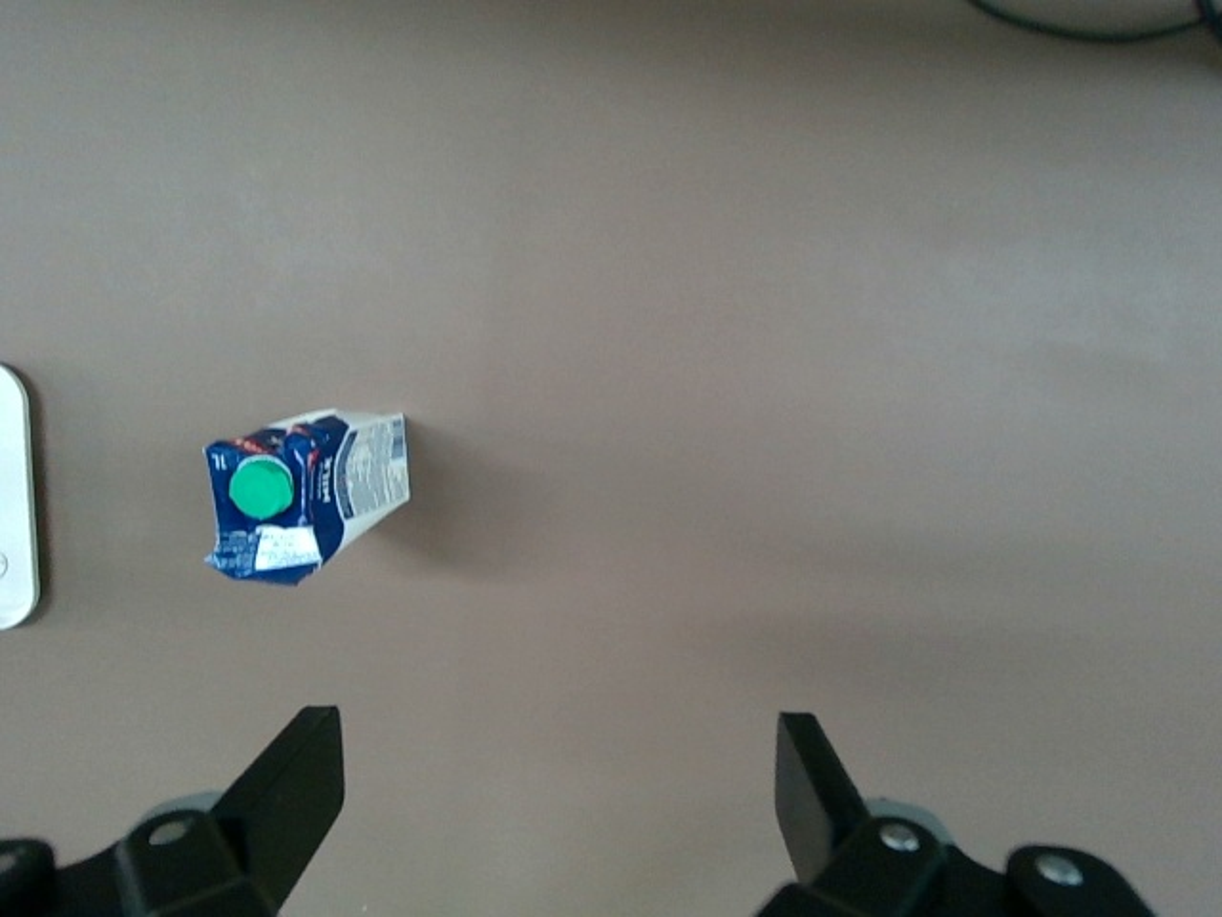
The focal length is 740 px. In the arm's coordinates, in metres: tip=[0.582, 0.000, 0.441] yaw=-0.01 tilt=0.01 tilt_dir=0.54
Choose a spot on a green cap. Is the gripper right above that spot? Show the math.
Green cap: pixel (260, 486)
Going straight down, the gripper lands at: (591, 475)
Error right in the picture ≈ -0.175 m
Error up in the picture ≈ 0.022 m
Picture right, in the arm's axes = (cos(yaw), sin(yaw)) = (cos(-0.01), sin(-0.01)) = (1.000, -0.010)
Picture up, in the arm's axes = (-sin(yaw), cos(yaw)) = (0.010, 1.000)
Move = error right × picture right + error up × picture up = -0.175 × (1.000, -0.010) + 0.022 × (0.010, 1.000) = (-0.175, 0.024) m
Goal = tip + move = (0.582, 0.000) + (-0.175, 0.024) = (0.407, 0.024) m
Length of the move = √((-0.175)² + 0.024²) = 0.177 m
Lined up (within 0.02 m)? 0.177 ≥ 0.02, so no
